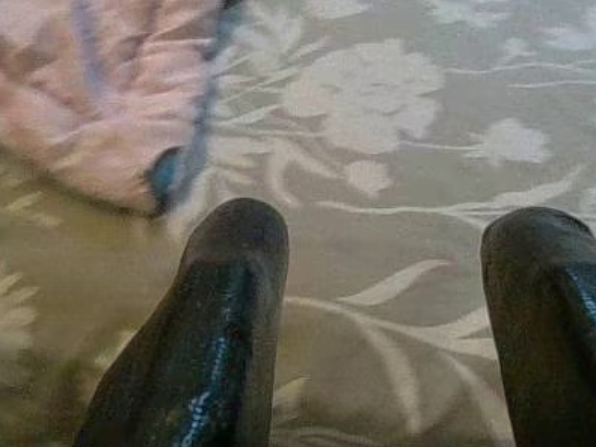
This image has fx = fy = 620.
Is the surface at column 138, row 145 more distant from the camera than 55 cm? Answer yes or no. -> No
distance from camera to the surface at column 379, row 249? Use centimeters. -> Roughly 28.6 cm
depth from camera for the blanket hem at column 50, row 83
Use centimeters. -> Roughly 31.3 cm
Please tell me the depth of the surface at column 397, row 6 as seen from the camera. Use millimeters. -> Roughly 392 mm
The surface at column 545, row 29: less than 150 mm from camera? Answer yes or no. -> No
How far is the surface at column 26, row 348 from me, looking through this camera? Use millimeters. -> Roughly 292 mm
